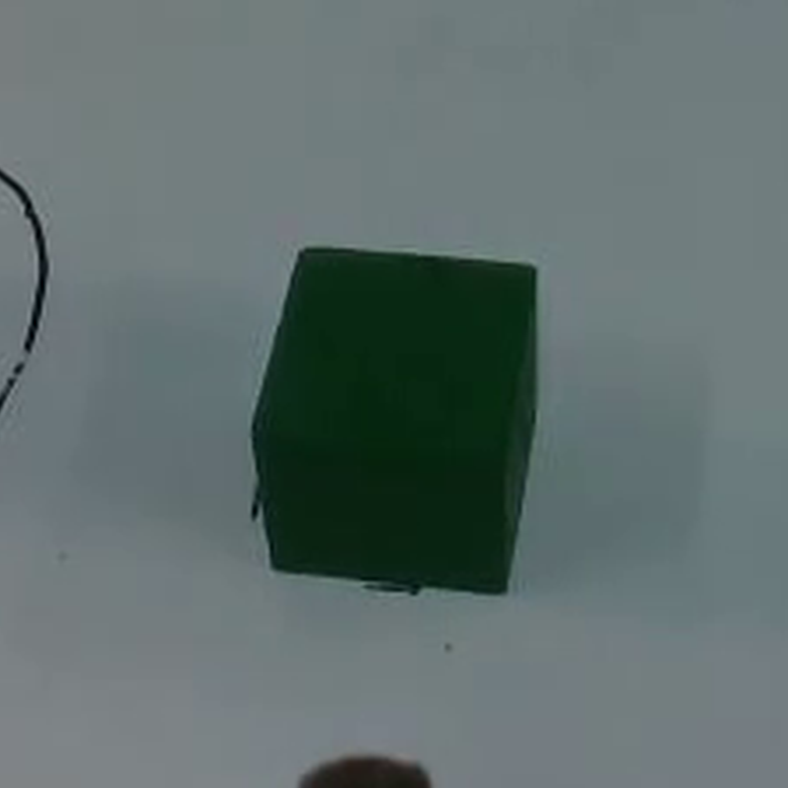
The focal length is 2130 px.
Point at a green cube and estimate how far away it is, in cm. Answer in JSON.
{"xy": [394, 436], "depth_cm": 39.3}
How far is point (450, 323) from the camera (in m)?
0.41
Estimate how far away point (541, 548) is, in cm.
43.6
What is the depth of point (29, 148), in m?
0.52
